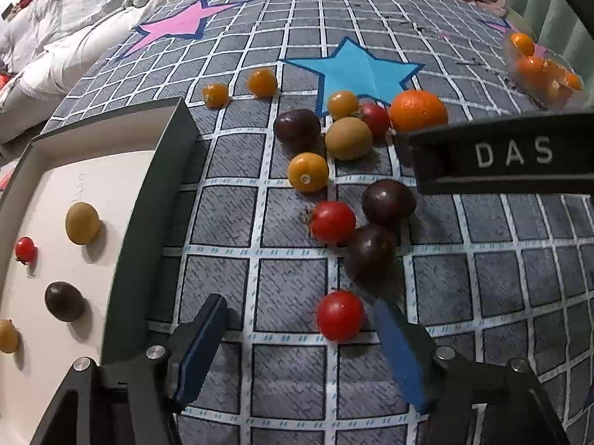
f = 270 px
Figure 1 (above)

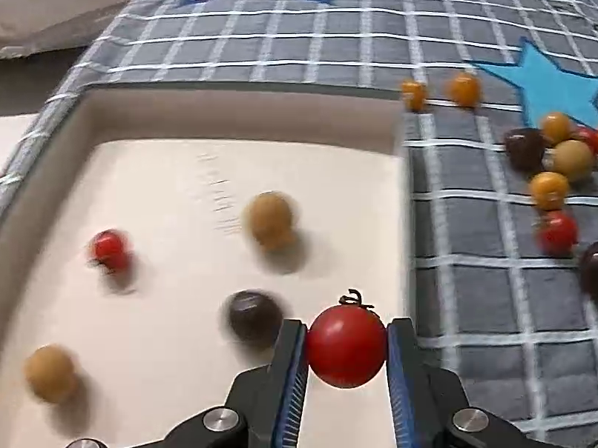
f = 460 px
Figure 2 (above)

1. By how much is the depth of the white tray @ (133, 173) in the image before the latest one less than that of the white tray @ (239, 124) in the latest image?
106 millimetres
